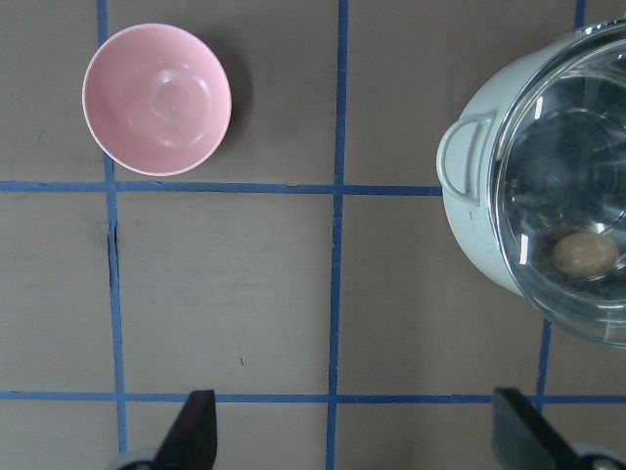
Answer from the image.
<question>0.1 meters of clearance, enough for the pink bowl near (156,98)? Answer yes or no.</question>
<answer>no</answer>
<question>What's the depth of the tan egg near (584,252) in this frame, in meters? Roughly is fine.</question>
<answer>0.42 meters</answer>
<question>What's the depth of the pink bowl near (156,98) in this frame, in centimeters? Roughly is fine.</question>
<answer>46 centimeters</answer>
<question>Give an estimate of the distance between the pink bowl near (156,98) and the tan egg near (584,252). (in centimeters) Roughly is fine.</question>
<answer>44 centimeters</answer>
